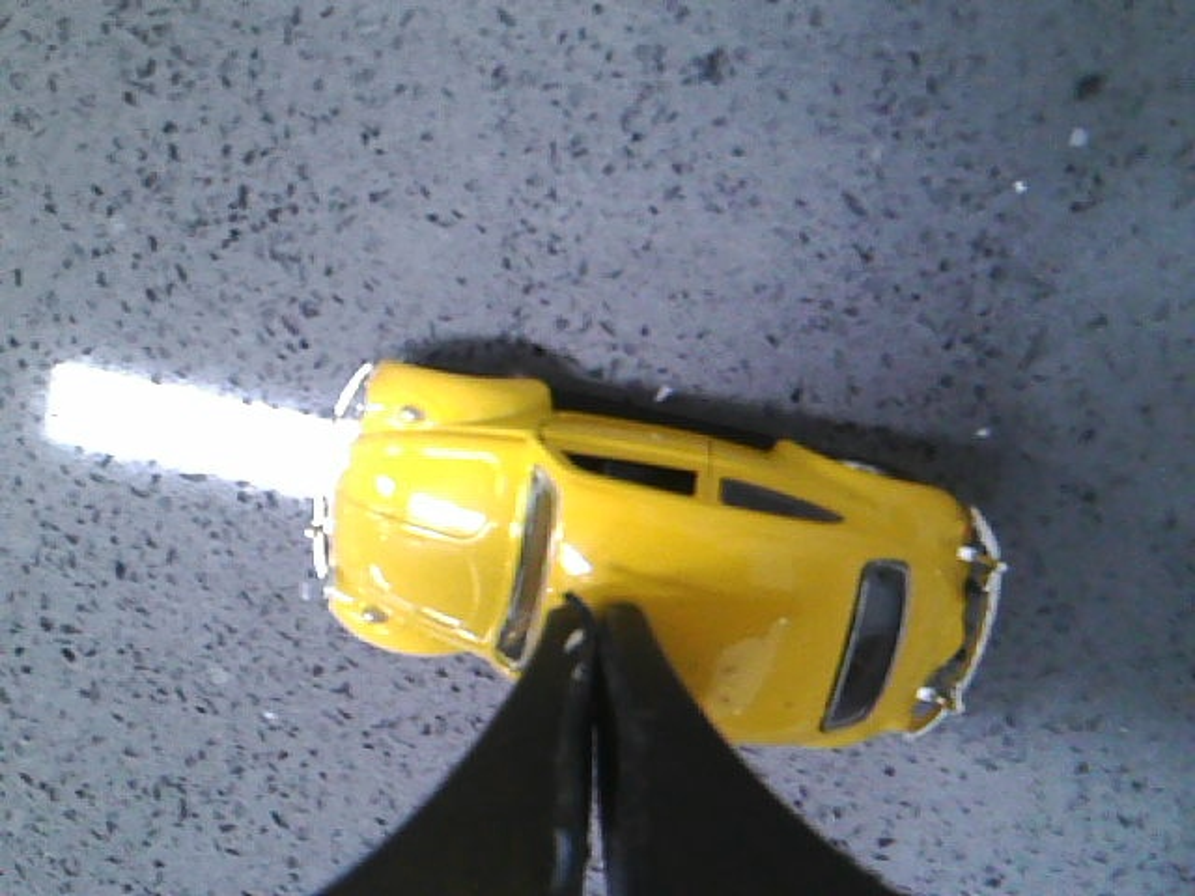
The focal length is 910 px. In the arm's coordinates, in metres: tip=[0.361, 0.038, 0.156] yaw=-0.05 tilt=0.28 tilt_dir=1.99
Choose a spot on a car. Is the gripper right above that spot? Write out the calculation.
Car: pixel (815, 592)
Going straight down, the gripper lands at: (643, 567)
Error right in the image: about 0.028 m
Error up in the image: about 0.006 m (measured in the arm's xy plane; from this camera angle, the point appears below the landing spot)
Image right, in the arm's axes = (cos(yaw), sin(yaw)) = (cos(-0.05), sin(-0.05)) = (0.999, -0.050)
Image up, in the arm's axes = (-sin(yaw), cos(yaw)) = (0.050, 0.999)
Move = error right * image right + error up * image up = 0.028 * (0.999, -0.050) + 0.006 * (0.050, 0.999) = (0.028, 0.005) m
New position = tip + move = (0.361, 0.038) + (0.028, 0.005) = (0.389, 0.043) m
Distance to move = sqrt(0.028^2 + 0.005^2) = 0.028 m
Lined up (within 0.02 m)? 0.028 >= 0.02, so no
